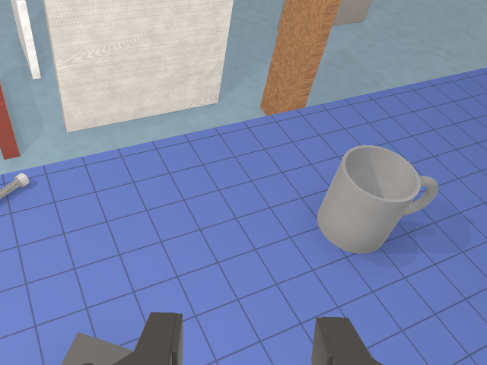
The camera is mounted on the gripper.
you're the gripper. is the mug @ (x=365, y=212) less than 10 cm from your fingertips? no
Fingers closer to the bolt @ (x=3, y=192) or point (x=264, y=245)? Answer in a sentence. Out of point (x=264, y=245) and the bolt @ (x=3, y=192), the TCP is closer to point (x=264, y=245).
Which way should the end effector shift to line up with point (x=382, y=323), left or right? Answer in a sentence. Horizontally, point (x=382, y=323) is offset from the gripper to the right.
